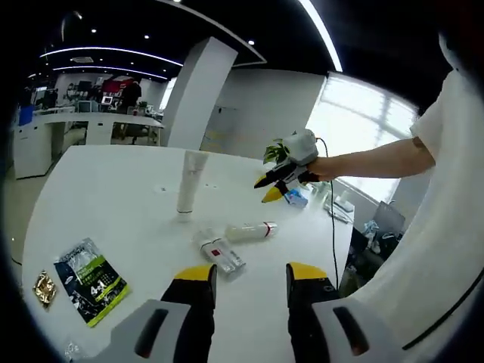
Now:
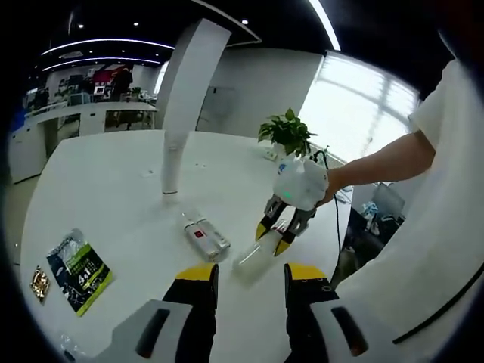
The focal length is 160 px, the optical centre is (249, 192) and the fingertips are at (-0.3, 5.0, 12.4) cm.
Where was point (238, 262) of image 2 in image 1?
[251, 278]
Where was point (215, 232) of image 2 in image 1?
[231, 251]
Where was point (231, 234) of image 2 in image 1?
[245, 254]
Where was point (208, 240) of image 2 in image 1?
[224, 258]
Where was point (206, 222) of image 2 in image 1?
[222, 242]
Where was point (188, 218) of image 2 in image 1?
[205, 237]
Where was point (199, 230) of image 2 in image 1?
[216, 249]
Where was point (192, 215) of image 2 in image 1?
[208, 235]
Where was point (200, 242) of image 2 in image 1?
[217, 260]
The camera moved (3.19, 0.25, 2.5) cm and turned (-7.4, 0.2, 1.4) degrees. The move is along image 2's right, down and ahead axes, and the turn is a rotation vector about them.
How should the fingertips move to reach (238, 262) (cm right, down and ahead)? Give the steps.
Match in image 1: (251, 278)
Lens distortion: too large to triangulate
Estimated depth ≈ 29.8 cm
Right of the camera ≈ -2.1 cm
Down from the camera ≈ 14.1 cm
From the fingertips = (right, down, depth) - fingertips = (-2.1, 14.1, 29.8) - (-0.3, 5.0, 12.4) = (-1.8, 9.1, 17.4) cm
If I closed now, would that point be between the fingertips? no
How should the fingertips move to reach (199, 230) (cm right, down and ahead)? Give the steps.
Match in image 1: (216, 249)
Lens distortion: small
Without the rotation = (216, 249) rotated by (7.4, -0.2, -1.4) degrees = (218, 227)
Disparity in x = 218 - 199 = 19 px
Pixels from centre = 218 - 249 = -31 px
Depth = (focal length · move right - pixels from centre · move ahead) / disparity = (160 · 3.19 - (-31) · 2.5) / 19 = (510.4 - (-77.5)) / 19 = 587.9 / 19 = 30.9 cm
Right of the camera ≈ -10.2 cm
Down from the camera ≈ 7.8 cm
From the fingertips = (right, down, depth) - fingertips = (-10.2, 7.8, 30.9) - (-0.3, 5.0, 12.4) = (-9.9, 2.8, 18.5) cm
If I closed now, would that point be between the fingertips? no
